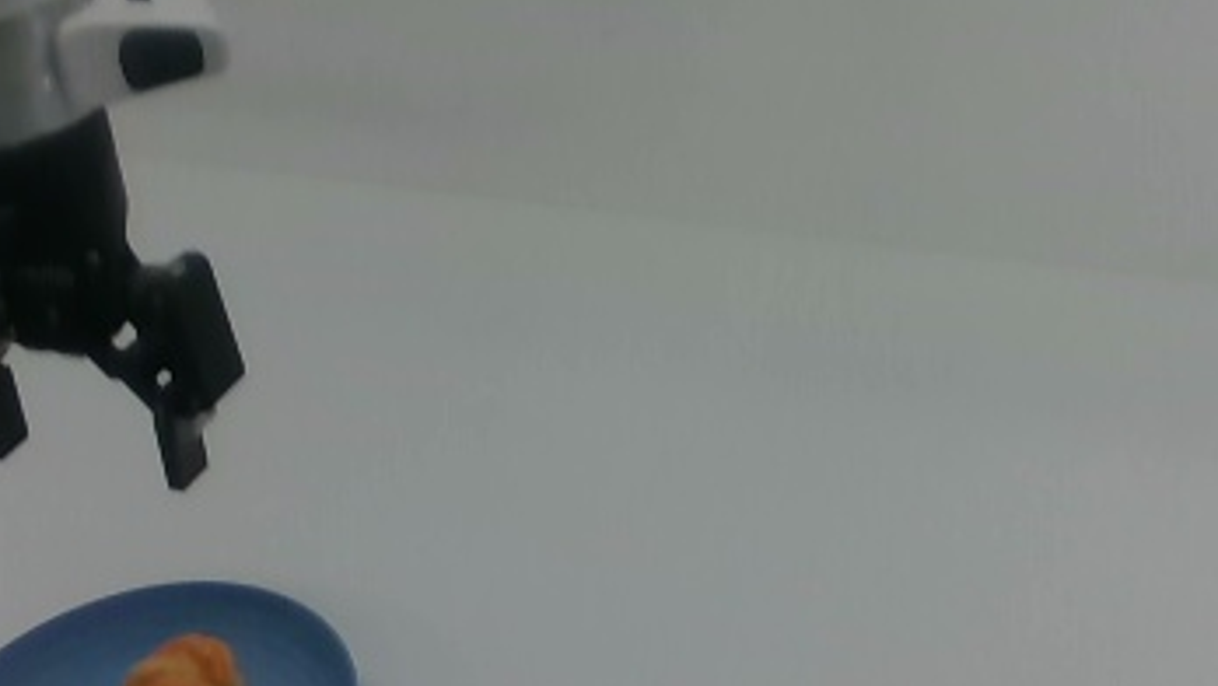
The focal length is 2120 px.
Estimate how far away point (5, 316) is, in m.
0.858
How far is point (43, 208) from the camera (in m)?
0.809
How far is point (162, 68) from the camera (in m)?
0.807
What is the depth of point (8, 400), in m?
0.917
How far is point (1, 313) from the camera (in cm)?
85.4
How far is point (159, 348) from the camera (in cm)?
86.7
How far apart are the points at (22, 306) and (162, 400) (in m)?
0.069
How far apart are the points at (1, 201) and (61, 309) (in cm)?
5.7
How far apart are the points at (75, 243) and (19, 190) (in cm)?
3.2
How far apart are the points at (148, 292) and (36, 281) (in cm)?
5.5
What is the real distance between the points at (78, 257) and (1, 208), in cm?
4.1
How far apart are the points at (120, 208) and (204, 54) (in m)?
0.074
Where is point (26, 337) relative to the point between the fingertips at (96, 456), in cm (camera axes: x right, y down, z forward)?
-2.0, -5.1, -3.7
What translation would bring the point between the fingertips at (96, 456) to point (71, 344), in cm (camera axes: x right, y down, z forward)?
0.0, -4.8, -4.6
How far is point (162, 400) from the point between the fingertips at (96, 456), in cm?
7.0
